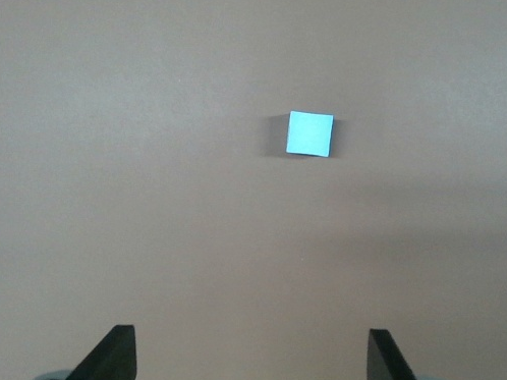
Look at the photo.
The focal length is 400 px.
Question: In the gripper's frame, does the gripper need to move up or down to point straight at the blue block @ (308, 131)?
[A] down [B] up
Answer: [B]

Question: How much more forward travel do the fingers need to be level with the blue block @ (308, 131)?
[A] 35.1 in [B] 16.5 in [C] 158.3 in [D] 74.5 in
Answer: [B]

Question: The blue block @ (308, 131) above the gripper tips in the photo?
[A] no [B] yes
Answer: [B]

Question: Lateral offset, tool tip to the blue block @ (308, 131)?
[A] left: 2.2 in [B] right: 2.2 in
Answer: [B]

